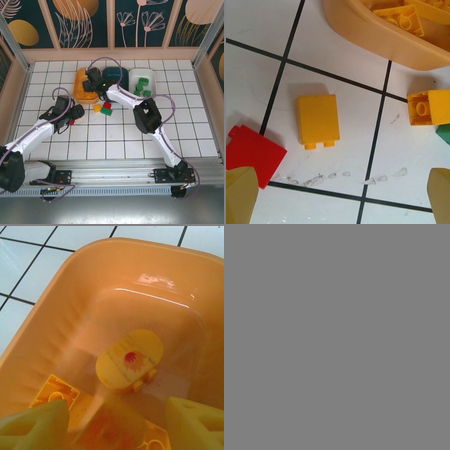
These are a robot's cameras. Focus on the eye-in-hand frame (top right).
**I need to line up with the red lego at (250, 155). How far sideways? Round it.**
left 7 centimetres

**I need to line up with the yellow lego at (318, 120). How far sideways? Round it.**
left 2 centimetres

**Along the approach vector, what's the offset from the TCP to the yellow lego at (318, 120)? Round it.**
8 centimetres

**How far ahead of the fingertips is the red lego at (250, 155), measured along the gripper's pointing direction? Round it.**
5 centimetres

